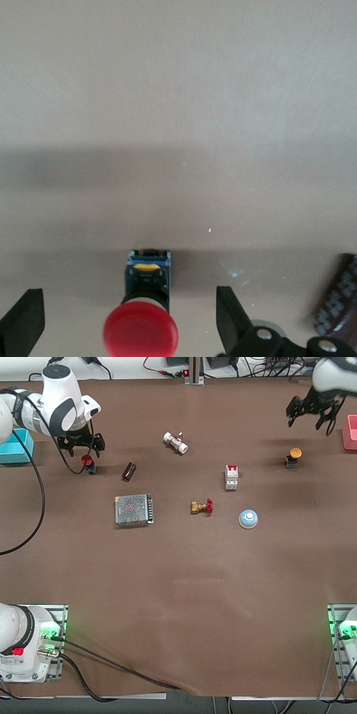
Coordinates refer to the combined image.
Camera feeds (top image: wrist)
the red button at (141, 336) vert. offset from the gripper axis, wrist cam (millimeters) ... down: 10
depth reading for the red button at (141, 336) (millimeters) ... 141
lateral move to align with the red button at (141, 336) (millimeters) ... right: 6
